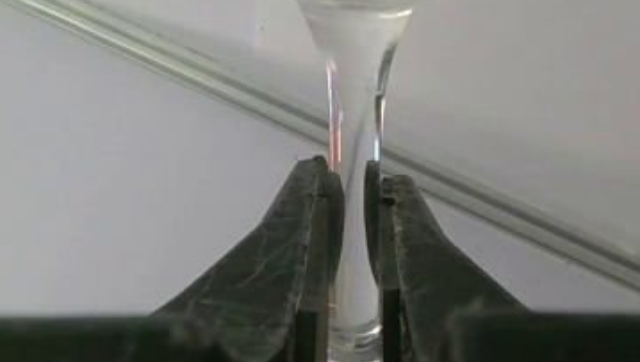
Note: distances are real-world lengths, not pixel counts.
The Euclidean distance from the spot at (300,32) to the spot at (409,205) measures 24.4 in.
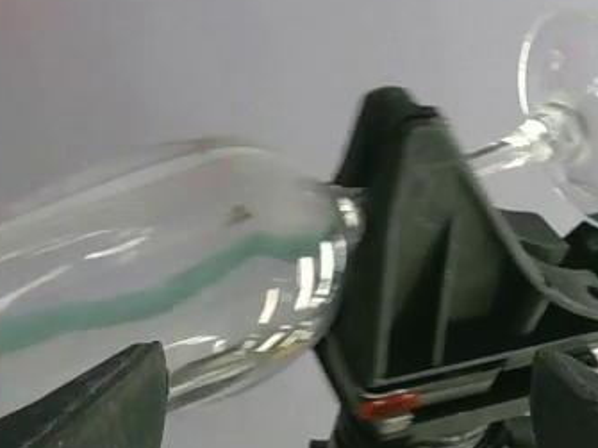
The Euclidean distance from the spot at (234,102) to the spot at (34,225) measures 24.1 in.
